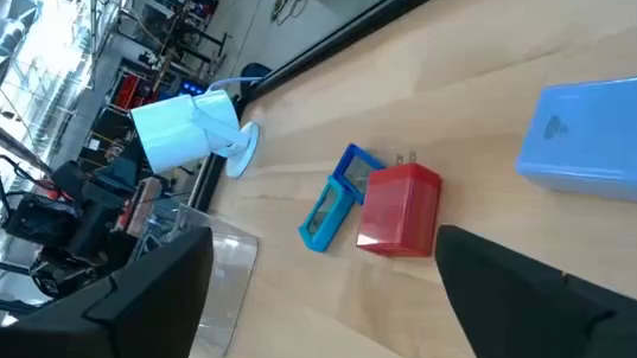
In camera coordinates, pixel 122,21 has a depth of 4.599 metres.
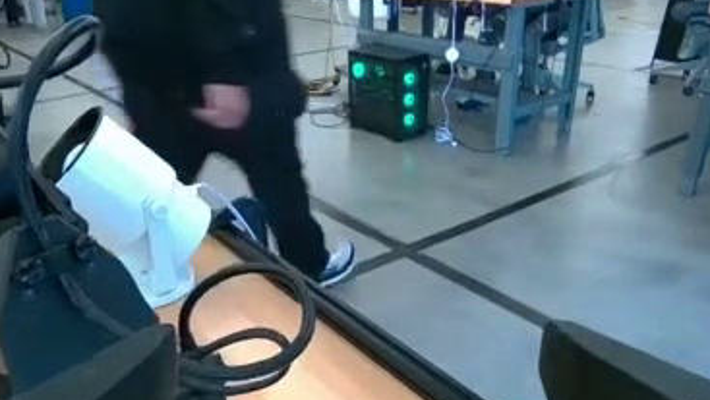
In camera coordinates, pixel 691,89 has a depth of 4.647 metres.
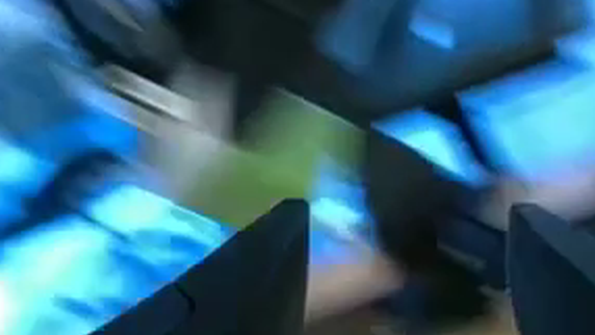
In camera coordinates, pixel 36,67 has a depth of 3.070 metres.
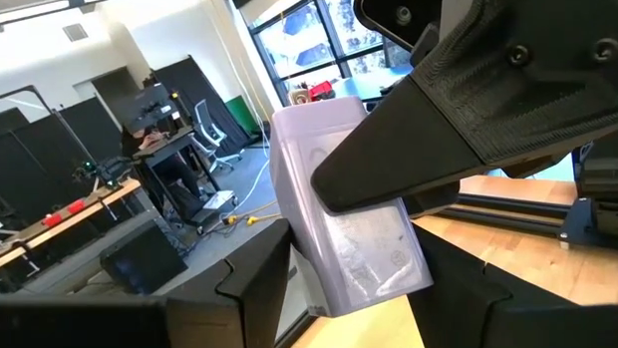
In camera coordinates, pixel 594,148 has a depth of 0.441 metres.
